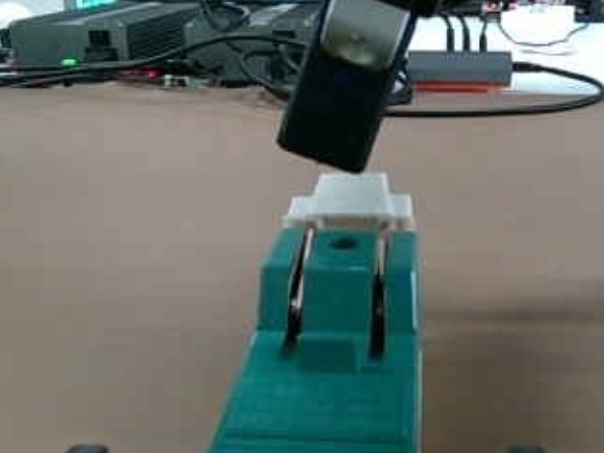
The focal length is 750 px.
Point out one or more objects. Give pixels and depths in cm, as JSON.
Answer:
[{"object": "load switch", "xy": [311, 415], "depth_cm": 16.5}]

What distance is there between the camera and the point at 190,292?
29.5 centimetres

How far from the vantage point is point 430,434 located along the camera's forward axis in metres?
0.204

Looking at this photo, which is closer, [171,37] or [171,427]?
[171,427]

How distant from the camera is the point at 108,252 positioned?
13.21 inches

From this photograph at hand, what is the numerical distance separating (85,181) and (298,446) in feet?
1.019

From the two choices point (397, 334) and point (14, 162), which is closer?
point (397, 334)

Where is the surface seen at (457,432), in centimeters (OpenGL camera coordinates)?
(4.3, -5.7, -20.4)

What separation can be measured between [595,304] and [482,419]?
87 mm

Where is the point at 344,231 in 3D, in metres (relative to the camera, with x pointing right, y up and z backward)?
(0.013, -0.001, -0.216)

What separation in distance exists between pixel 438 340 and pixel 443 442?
0.177 feet

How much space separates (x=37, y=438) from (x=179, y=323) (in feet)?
0.228

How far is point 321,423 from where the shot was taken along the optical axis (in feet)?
0.531

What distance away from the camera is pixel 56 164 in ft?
1.522

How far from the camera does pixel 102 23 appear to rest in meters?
0.731

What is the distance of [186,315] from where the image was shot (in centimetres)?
27.6

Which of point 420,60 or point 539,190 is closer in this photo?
point 539,190

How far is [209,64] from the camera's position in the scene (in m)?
0.683
